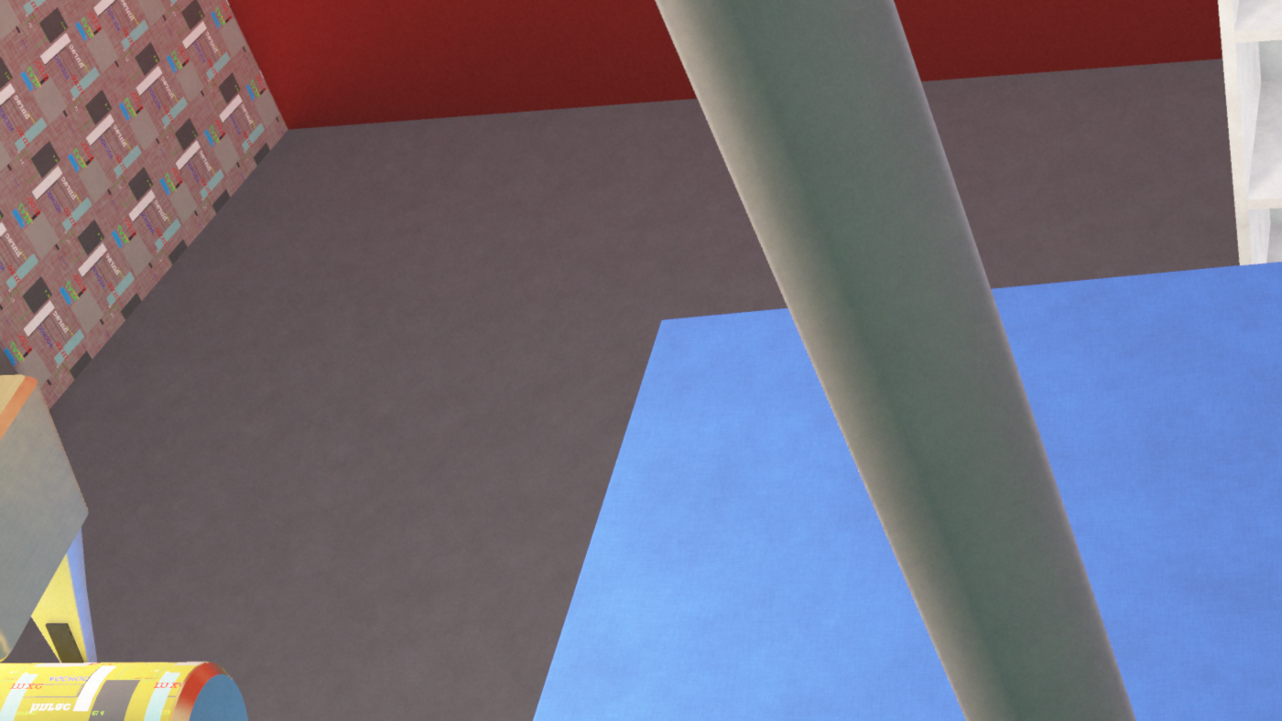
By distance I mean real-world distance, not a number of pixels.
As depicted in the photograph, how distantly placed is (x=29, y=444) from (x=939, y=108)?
8.384 feet

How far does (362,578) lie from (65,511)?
1.869m

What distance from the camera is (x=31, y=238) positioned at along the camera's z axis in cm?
293.2

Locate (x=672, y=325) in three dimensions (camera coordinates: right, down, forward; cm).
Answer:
(2.3, -2.5, 119.6)

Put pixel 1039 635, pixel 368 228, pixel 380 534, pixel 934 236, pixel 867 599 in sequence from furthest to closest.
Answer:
1. pixel 368 228
2. pixel 380 534
3. pixel 867 599
4. pixel 1039 635
5. pixel 934 236

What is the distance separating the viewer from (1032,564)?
1.574 feet

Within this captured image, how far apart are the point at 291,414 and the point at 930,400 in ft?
7.855

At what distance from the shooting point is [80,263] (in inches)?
119.62

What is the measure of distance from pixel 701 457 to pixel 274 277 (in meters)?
2.174

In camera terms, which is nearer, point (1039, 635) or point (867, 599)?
point (1039, 635)

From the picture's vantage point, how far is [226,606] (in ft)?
7.882

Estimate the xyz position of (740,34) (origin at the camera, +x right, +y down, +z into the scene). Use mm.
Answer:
(22, -74, 375)

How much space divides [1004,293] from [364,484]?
1.584 m

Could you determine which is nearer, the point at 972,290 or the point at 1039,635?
the point at 972,290

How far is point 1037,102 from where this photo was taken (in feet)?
9.329

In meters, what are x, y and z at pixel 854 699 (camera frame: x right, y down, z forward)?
(0.114, 0.181, 0.884)

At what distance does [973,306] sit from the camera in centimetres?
43.3

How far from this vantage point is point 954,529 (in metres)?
0.466

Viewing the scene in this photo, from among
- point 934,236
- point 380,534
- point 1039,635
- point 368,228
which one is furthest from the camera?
point 368,228

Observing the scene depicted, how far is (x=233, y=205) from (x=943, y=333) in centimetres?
311.5

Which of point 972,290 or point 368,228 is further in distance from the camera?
point 368,228

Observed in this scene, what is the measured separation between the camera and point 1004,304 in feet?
3.636

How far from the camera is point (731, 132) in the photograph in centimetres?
40.0
